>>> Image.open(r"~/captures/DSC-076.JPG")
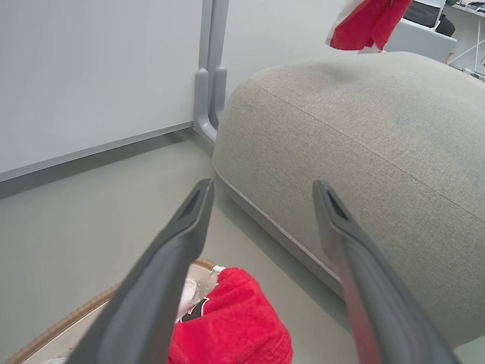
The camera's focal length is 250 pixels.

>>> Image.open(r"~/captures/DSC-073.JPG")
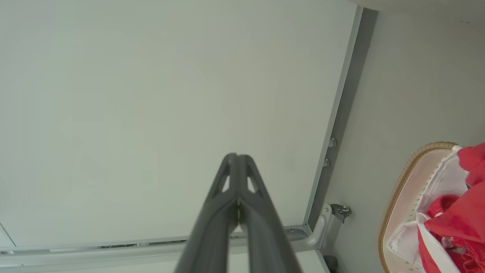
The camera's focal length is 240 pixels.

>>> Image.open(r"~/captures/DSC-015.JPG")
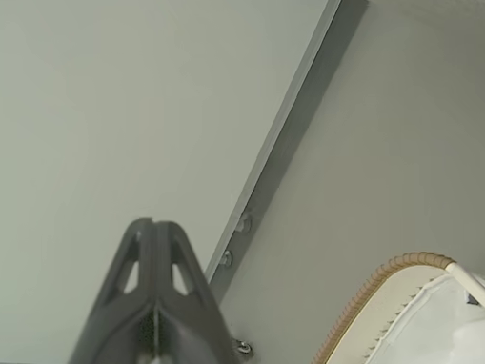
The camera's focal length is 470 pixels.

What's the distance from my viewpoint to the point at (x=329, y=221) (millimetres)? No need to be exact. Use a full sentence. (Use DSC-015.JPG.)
Looking through the camera, the point at (x=329, y=221) is about 773 mm away.
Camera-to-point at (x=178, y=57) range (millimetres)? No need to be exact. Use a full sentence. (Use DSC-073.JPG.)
The z-distance from the camera to the point at (x=178, y=57) is 662 mm.
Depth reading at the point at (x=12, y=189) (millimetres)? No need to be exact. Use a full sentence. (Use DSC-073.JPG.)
The point at (x=12, y=189) sits 735 mm from the camera.
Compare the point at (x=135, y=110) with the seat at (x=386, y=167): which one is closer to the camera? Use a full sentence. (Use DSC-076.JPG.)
Of the point at (x=135, y=110) and the seat at (x=386, y=167), the one in front from the camera's view is the seat at (x=386, y=167).
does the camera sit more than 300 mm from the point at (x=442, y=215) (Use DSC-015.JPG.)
Yep
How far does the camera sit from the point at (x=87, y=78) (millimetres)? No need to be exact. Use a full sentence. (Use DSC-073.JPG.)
The point at (x=87, y=78) is at a depth of 632 mm.
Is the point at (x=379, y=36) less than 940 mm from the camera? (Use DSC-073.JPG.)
Yep
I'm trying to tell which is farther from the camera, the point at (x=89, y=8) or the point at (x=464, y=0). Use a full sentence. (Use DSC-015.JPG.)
Of the two, the point at (x=89, y=8) and the point at (x=464, y=0), the farther is the point at (x=89, y=8).
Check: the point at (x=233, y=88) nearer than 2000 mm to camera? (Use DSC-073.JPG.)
Yep
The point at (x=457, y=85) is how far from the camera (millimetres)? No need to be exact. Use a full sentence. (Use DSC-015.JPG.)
The z-distance from the camera to the point at (x=457, y=85) is 631 mm.
